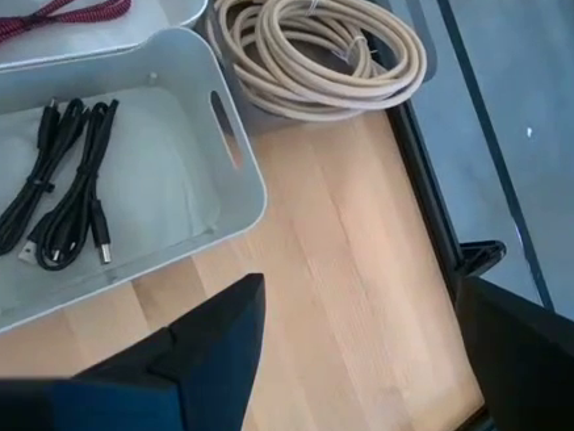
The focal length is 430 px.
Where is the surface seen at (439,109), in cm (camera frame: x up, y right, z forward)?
(43.0, 62.0, 170.2)

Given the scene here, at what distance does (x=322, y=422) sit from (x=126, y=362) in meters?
0.353

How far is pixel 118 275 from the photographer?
30.8 centimetres

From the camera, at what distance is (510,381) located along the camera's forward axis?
79 mm

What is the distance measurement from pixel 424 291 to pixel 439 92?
1.480 m

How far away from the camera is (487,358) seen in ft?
0.287

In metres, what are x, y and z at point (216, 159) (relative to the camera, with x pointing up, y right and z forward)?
(0.043, -0.054, 0.336)

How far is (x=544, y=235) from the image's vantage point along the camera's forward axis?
1.904 meters

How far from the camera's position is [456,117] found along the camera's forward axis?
5.721 ft

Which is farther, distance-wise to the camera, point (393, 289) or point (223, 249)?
point (393, 289)

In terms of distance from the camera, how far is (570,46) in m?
2.198

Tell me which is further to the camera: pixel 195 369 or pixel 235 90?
pixel 235 90

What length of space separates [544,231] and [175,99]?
2.031m

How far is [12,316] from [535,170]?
84.53 inches

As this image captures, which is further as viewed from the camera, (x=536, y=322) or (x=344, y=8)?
(x=344, y=8)

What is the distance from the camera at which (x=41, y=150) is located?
30.5cm

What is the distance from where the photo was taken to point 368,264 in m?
0.417
